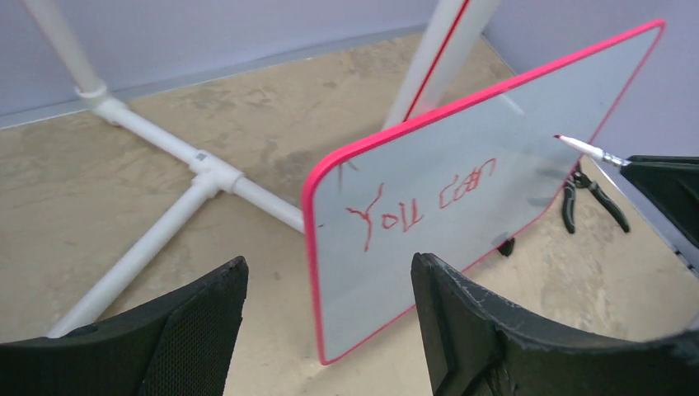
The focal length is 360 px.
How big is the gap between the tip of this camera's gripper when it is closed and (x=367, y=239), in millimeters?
110

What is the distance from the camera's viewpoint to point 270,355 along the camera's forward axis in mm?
401

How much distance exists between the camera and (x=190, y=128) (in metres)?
0.514

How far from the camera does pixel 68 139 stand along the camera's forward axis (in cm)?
46.3

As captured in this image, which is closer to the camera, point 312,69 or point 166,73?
point 166,73

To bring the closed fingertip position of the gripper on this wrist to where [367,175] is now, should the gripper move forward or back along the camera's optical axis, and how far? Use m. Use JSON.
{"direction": "forward", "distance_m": 0.061}

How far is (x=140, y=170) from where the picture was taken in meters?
0.466

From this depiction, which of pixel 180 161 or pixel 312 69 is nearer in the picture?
pixel 180 161

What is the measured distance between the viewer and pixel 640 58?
1.206 ft

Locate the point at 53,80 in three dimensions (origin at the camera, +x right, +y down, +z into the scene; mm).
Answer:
(-401, -160, 465)

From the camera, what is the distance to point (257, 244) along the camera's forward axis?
457 mm

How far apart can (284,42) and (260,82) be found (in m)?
0.094

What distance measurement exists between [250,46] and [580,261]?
2.114ft

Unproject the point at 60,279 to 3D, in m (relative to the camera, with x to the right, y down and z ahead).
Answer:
(-0.327, 0.087, 0.389)

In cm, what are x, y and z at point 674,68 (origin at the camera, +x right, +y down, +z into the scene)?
(51.5, -21.4, 56.5)

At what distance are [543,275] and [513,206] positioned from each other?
0.589 ft

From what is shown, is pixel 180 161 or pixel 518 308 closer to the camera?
pixel 518 308

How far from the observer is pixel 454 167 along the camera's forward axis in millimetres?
273

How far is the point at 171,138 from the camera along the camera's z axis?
1.535 ft

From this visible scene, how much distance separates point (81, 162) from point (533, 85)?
1.727ft

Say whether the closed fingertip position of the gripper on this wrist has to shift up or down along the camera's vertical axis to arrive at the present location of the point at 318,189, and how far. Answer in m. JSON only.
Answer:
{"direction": "up", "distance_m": 0.030}

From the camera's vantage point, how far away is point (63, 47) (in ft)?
1.269

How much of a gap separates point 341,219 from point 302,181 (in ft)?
0.997

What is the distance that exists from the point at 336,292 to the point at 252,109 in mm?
378

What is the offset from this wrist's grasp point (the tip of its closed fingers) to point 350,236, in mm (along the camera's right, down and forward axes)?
(5, -1, 91)

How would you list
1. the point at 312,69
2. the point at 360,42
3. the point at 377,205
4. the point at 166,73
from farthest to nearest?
the point at 360,42 > the point at 312,69 > the point at 166,73 > the point at 377,205

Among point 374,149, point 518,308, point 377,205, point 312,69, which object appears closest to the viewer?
point 518,308
